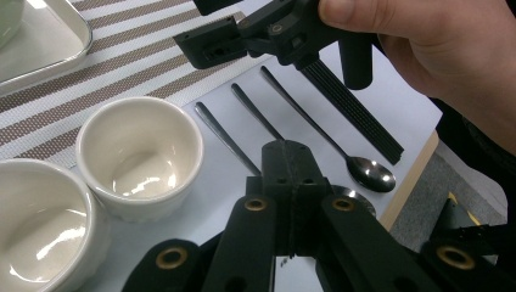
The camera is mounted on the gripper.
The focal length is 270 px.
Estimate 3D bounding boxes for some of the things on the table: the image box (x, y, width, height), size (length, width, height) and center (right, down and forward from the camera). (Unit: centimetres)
1. white ceramic cup: [75, 96, 129, 125]; [6.2, 6.0, 6.9]; [-7.2, 1.5, 16.8] cm

